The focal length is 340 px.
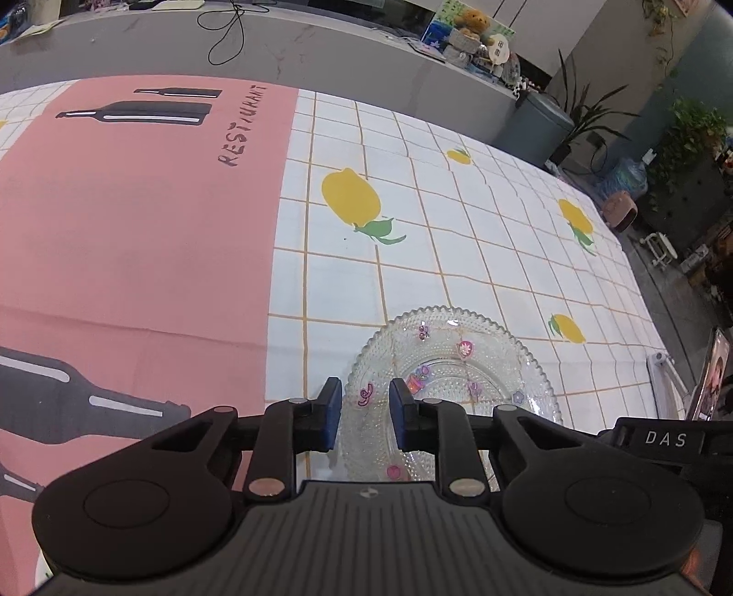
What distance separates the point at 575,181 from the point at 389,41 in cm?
142.8

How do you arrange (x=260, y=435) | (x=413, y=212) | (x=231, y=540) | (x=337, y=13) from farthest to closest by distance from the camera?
(x=337, y=13) > (x=413, y=212) > (x=260, y=435) > (x=231, y=540)

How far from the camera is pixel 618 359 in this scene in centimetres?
27.1

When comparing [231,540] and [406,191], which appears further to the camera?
[406,191]

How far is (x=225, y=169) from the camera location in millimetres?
215

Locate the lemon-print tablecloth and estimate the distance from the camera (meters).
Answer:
(412, 229), 0.249 meters

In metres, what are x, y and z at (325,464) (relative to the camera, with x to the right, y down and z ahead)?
(-0.019, 0.070, 0.140)

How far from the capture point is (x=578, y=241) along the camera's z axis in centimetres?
36.7

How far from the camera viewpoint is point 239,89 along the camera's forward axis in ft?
0.937

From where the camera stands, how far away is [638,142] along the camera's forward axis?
59.97 inches

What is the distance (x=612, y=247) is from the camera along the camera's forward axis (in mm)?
418

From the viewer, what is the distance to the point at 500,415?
91 millimetres

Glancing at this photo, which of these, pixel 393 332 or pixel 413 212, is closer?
pixel 393 332

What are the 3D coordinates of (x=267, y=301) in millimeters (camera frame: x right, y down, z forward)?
(-53, -3, 175)

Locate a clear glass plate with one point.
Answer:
(458, 367)

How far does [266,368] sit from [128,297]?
0.273ft

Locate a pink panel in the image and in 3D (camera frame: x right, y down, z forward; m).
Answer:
[138, 229], at (-0.136, -0.045, 0.166)

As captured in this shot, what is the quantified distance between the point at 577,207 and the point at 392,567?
1.789 feet

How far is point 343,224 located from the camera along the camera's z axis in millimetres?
226

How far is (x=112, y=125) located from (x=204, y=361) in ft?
0.771

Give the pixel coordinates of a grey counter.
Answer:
(321, 51)
